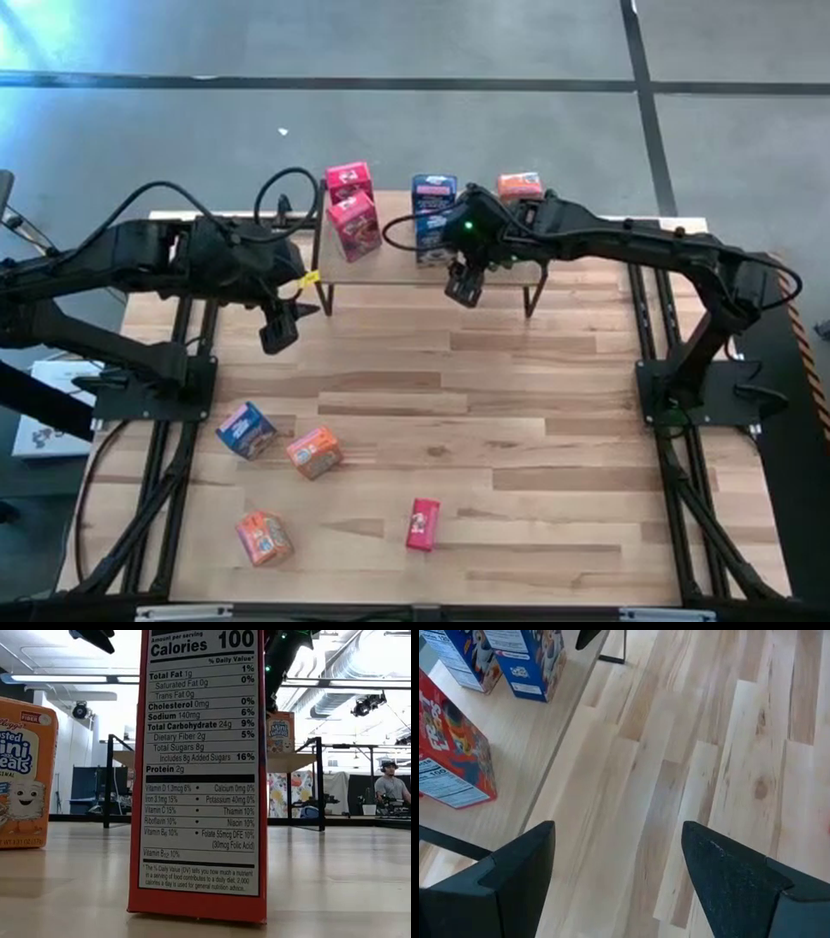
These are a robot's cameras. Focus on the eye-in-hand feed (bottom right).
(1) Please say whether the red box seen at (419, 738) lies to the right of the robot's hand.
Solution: nope
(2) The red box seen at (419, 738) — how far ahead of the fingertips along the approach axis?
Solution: Moving straight along its axis, the tool tip reaches the level of the red box seen at (419, 738) after 7.9 cm.
